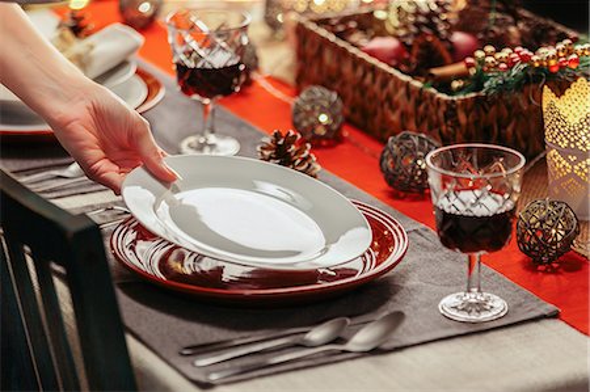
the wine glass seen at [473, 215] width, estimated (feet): 0.2
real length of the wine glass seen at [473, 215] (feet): 0.5
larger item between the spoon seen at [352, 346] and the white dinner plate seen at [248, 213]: white dinner plate
